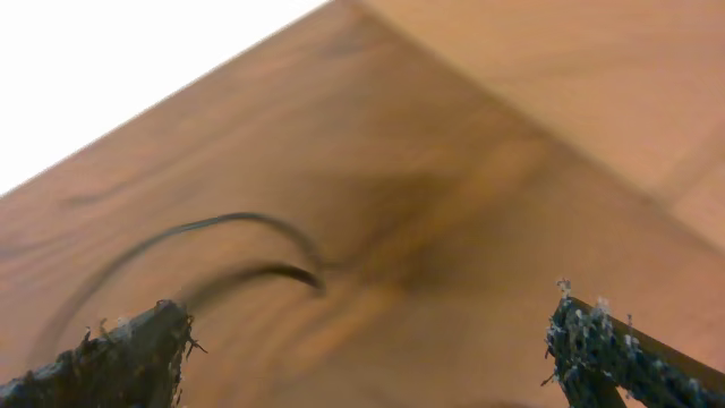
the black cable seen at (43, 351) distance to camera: 11.4 inches
